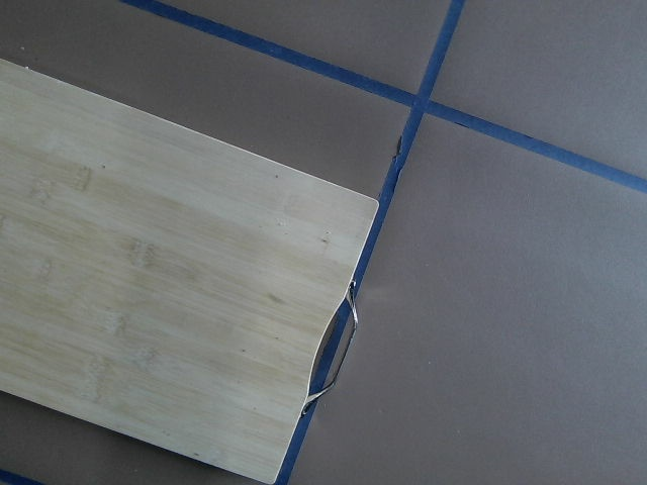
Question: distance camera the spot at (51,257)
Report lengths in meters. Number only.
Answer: 0.360

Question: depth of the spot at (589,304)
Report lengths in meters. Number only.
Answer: 0.383

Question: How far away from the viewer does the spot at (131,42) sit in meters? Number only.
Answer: 0.362

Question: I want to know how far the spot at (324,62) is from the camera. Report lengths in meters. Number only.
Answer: 0.367

